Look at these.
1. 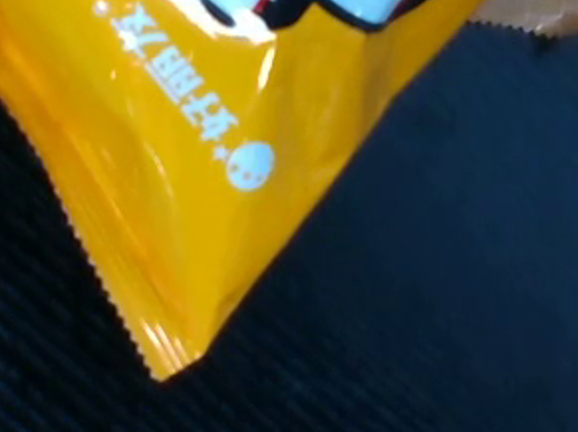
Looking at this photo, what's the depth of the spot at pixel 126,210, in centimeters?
23.7
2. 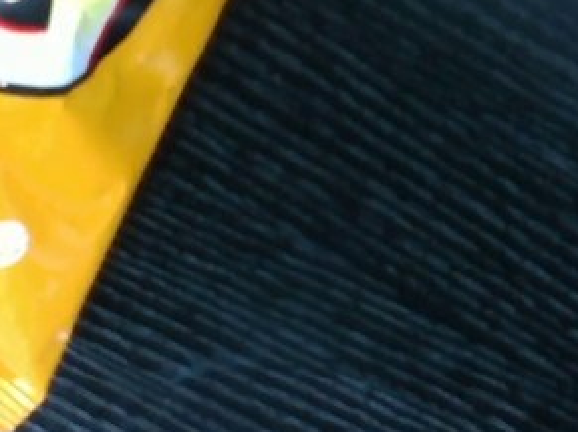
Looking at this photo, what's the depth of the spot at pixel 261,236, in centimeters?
27.2
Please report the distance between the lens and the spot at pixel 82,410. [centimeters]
27.2
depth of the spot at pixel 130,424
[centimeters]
27.3
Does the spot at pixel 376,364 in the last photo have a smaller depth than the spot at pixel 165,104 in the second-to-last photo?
no
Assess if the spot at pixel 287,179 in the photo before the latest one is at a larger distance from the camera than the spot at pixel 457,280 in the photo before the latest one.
no
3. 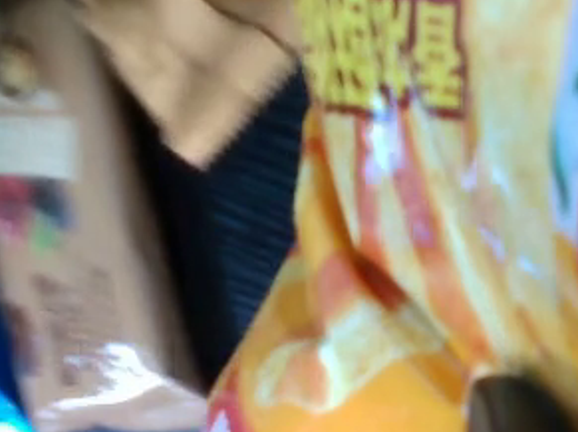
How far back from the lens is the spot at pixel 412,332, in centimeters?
12.0
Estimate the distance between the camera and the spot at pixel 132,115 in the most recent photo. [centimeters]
31.9
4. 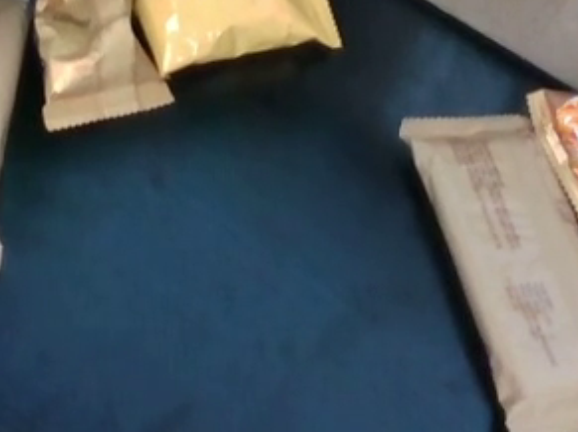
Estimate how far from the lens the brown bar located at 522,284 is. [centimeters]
46.6
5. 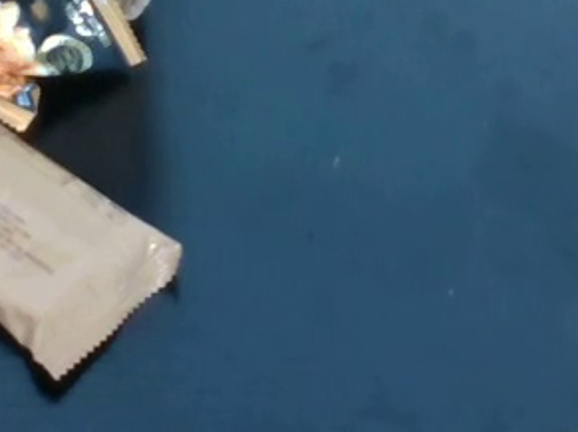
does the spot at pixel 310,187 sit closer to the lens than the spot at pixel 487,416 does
no
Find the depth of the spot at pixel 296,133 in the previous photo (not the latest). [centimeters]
49.8
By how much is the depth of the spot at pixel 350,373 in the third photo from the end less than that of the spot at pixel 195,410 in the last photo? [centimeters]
24.2
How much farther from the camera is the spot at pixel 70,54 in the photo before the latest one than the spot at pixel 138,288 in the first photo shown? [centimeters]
22.5
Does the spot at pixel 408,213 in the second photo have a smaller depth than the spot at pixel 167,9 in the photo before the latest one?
yes
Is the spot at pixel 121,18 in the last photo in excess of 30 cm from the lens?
yes
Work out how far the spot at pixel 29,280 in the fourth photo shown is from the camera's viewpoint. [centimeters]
43.3
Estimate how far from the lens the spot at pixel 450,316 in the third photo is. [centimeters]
11.4
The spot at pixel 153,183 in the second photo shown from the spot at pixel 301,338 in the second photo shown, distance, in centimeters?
4.8
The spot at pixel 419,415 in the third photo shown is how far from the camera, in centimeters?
11.7
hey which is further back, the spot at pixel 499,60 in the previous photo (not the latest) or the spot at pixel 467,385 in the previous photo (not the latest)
spot at pixel 499,60 in the previous photo (not the latest)
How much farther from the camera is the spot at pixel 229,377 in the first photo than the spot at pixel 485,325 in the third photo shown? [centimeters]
16.6
